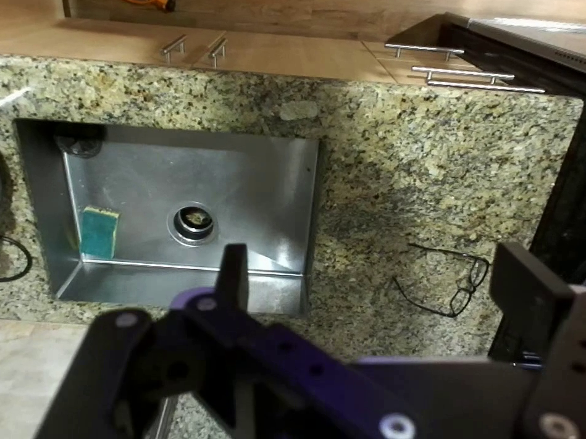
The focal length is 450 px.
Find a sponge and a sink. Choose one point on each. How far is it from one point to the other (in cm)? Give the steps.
Sponge: at (98, 233), depth ≈ 100.6 cm
Sink: at (150, 173), depth ≈ 94.5 cm
Offset across the image ≈ 18.5 cm
Depth offset = 100.6 - 94.5 = 6.1 cm
Total distance = sqrt(offset across the image^2 + depth offset^2) = sqrt(18.5^2 + 6.1^2) = 19.5 cm
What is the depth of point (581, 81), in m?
0.72
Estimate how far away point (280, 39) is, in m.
1.19
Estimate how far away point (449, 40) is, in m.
1.37
